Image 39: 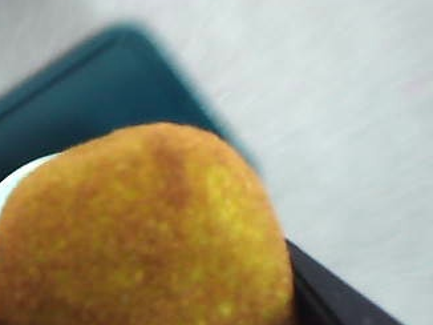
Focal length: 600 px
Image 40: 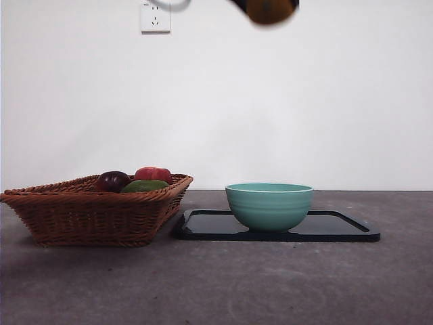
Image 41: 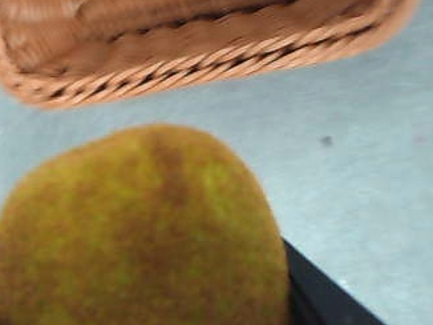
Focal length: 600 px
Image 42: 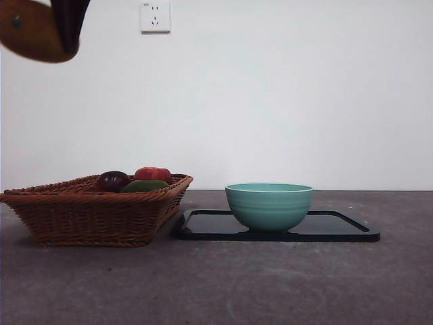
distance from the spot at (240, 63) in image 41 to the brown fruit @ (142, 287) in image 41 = 18.4 cm.
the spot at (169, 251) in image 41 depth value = 8.7 cm.
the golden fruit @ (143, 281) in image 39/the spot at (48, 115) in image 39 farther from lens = The spot at (48, 115) in image 39.
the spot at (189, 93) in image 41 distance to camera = 32.4 cm.
